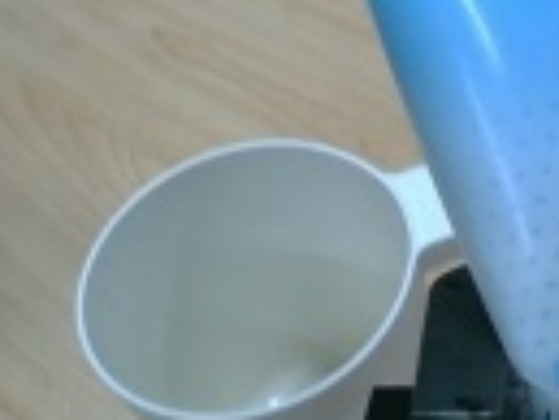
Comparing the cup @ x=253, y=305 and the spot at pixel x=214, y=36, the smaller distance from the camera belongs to the cup @ x=253, y=305.
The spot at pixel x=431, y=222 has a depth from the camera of 207 mm.
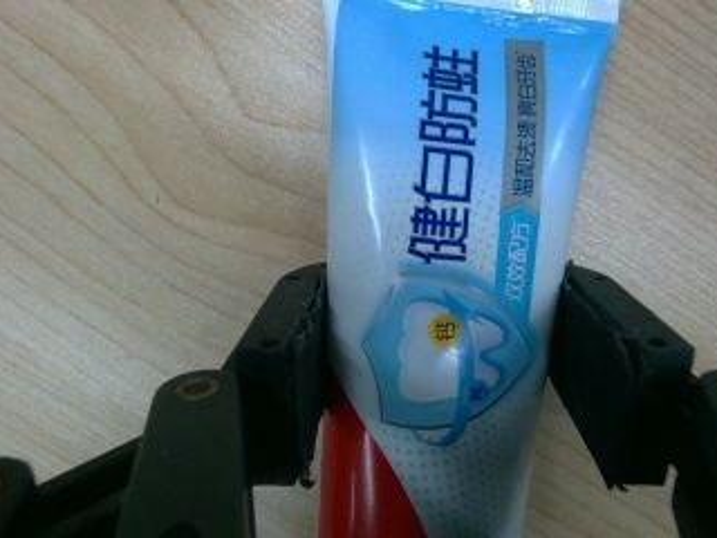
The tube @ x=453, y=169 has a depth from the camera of 74 mm.
